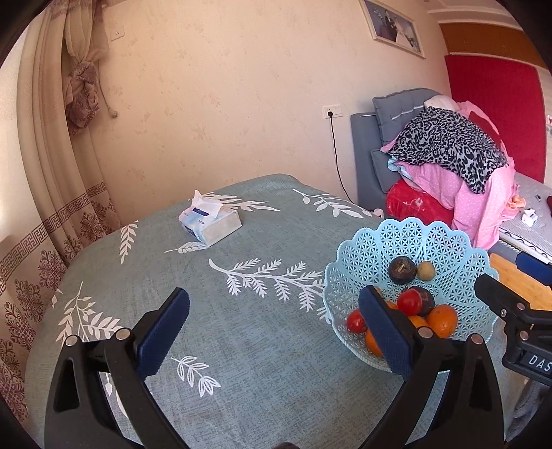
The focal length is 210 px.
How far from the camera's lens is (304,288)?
28.6 cm

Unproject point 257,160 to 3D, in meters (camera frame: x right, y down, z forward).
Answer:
(-0.099, -0.419, 1.263)

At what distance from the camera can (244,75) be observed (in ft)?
3.333

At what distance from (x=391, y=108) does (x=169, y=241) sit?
1640 mm

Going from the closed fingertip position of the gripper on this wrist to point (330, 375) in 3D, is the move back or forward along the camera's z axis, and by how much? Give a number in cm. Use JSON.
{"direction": "forward", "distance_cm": 4.2}

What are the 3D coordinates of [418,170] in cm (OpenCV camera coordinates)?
(93.9, -37.6, 110.7)

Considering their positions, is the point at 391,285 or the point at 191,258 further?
the point at 191,258

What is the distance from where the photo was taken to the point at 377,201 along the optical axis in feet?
4.955

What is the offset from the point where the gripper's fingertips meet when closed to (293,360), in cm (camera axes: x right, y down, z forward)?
(2.1, 10.6, 6.4)

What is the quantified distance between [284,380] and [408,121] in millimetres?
1846

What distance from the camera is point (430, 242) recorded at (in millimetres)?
242

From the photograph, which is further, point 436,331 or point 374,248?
point 374,248

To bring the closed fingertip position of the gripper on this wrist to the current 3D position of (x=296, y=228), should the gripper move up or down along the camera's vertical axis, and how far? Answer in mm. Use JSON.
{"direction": "up", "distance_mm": 35}

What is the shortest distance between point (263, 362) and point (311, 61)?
1.610 m

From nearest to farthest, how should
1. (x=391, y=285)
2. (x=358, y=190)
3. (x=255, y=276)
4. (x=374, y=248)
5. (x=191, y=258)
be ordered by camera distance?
(x=391, y=285)
(x=374, y=248)
(x=255, y=276)
(x=191, y=258)
(x=358, y=190)

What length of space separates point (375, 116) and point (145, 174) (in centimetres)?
164.4

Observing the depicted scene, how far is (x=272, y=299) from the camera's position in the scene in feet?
0.913

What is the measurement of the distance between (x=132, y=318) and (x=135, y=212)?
1.005 meters

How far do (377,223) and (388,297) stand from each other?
0.167 m

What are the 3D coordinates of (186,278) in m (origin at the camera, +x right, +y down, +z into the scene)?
(-0.151, 0.087, 0.341)

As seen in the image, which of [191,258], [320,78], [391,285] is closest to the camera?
[391,285]

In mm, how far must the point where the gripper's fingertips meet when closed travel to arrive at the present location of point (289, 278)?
183

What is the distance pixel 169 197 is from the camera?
3.680 ft

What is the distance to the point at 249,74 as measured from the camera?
1025 mm

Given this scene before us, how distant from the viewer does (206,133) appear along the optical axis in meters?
1.078

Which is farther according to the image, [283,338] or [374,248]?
[374,248]

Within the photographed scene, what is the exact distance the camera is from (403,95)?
4.147 ft
